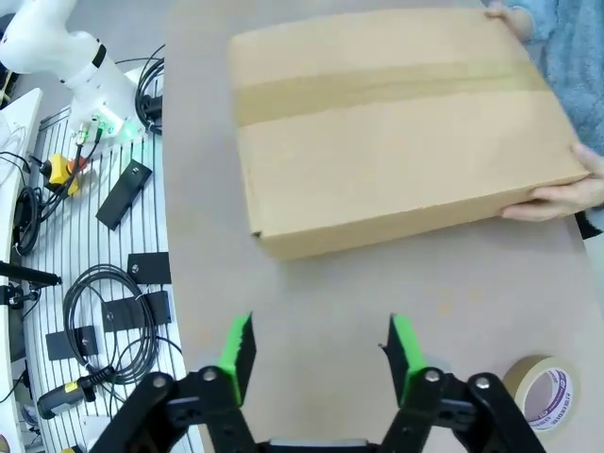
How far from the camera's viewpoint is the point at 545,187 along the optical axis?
0.278m

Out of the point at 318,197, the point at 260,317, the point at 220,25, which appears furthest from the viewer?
the point at 220,25

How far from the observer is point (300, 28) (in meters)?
0.383

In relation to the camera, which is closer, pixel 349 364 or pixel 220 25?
pixel 349 364

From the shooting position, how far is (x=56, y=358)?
0.618m

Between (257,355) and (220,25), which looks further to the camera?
(220,25)

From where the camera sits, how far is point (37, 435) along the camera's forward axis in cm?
60.5

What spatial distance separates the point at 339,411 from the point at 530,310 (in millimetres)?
260

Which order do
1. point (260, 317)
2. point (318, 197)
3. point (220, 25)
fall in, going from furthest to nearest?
point (220, 25) → point (260, 317) → point (318, 197)

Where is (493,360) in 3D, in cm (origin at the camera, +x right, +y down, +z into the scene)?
(23.2, 14.4, 33.5)

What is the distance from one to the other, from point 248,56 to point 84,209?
0.570 metres

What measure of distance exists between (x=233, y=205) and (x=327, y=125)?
190mm

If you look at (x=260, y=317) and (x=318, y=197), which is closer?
(x=318, y=197)

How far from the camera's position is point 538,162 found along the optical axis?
0.919ft

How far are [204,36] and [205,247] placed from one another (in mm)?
436

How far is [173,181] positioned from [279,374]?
321mm

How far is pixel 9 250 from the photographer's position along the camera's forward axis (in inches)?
25.74

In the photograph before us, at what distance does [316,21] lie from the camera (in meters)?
0.384

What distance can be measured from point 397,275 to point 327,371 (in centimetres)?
14.0

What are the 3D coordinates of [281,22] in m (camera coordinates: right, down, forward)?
(-0.022, -0.395, 0.549)

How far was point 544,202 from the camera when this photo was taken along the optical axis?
296 mm

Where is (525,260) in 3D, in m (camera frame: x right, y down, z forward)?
(0.285, 0.029, 0.355)

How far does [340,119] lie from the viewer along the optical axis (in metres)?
0.333
